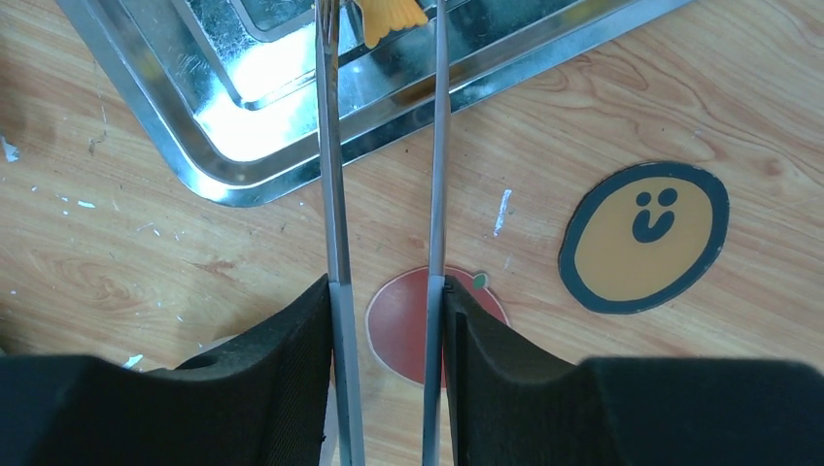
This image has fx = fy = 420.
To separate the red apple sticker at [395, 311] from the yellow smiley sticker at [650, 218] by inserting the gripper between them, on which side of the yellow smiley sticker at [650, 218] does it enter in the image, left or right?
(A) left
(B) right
(A)
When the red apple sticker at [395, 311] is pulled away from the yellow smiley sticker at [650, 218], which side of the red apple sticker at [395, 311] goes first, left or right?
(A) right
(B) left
(B)
